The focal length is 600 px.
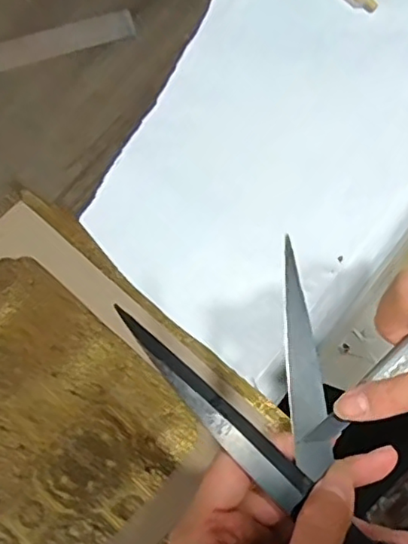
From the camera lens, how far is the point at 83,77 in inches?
20.73

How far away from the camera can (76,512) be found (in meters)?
0.392

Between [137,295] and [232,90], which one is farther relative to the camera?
[232,90]

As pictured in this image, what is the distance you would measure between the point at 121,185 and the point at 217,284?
0.106 m

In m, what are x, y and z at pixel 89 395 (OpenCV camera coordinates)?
(-0.078, 0.088, 0.425)

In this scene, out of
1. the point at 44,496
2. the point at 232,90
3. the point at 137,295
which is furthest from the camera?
the point at 232,90

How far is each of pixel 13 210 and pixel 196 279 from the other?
0.149 m

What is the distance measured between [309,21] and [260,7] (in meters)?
0.042

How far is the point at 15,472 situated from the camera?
1.345ft

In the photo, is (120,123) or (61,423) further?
(120,123)

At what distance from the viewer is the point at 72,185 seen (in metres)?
0.490

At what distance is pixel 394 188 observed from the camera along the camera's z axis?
458mm

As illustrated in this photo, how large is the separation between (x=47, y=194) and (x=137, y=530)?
0.257m

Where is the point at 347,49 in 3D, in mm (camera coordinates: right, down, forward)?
(116, -173, 499)

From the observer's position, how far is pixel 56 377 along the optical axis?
43.3 cm

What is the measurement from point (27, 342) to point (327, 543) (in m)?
0.289

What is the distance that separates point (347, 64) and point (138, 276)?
23.4 centimetres

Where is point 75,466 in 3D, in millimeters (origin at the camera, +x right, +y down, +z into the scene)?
(-85, 131, 405)

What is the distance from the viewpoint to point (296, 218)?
1.504ft

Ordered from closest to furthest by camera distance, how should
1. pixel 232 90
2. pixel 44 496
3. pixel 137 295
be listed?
1. pixel 44 496
2. pixel 137 295
3. pixel 232 90

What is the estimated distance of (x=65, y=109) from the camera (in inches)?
20.37

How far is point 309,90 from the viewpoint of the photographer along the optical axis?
491mm
